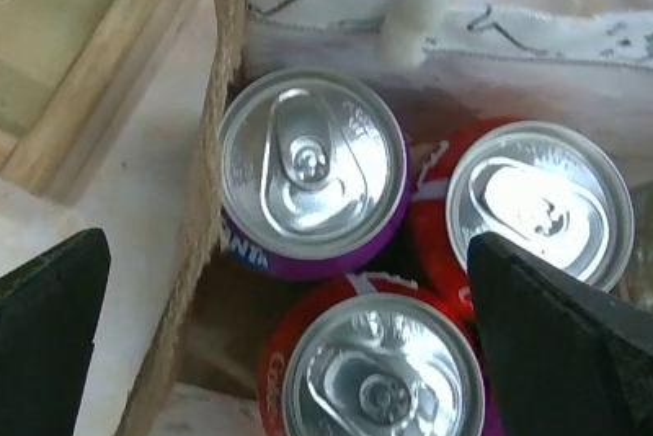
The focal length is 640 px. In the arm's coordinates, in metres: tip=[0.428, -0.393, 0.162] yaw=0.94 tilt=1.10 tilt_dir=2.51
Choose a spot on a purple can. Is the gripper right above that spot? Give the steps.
Purple can: at (310, 167)
Going straight down, the gripper lands at: (289, 258)
Error right in the image: about 0.007 m
Error up in the image: about 0.025 m
Image right, in the arm's axes = (cos(yaw), sin(yaw)) = (cos(0.94), sin(0.94)) = (0.590, 0.808)
Image up, in the arm's axes = (-sin(yaw), cos(yaw)) = (-0.808, 0.590)
Move = error right * image right + error up * image up = 0.007 * (0.590, 0.808) + 0.025 * (-0.808, 0.590) = (-0.016, 0.020) m
Goal = tip + move = (0.428, -0.393) + (-0.016, 0.020) = (0.412, -0.373) m
Length of the move = sqrt((-0.016)^2 + 0.020^2) = 0.026 m
Lined up (within 0.02 m)? 0.026 >= 0.02, so no
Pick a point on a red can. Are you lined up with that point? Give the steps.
Red can: at (382, 397)
Going straight down, the gripper lands at: (289, 258)
Error right in the image: about 0.025 m
Error up in the image: about -0.036 m
Image right, in the arm's axes = (cos(yaw), sin(yaw)) = (cos(0.94), sin(0.94)) = (0.590, 0.808)
Image up, in the arm's axes = (-sin(yaw), cos(yaw)) = (-0.808, 0.590)
Move = error right * image right + error up * image up = 0.025 * (0.590, 0.808) + (-0.036) * (-0.808, 0.590) = (0.044, -0.001) m
Goal = tip + move = (0.428, -0.393) + (0.044, -0.001) = (0.472, -0.394) m
Length of the move = sqrt(0.044^2 + (-0.001)^2) = 0.044 m
Lined up (within 0.02 m)? 0.044 >= 0.02, so no
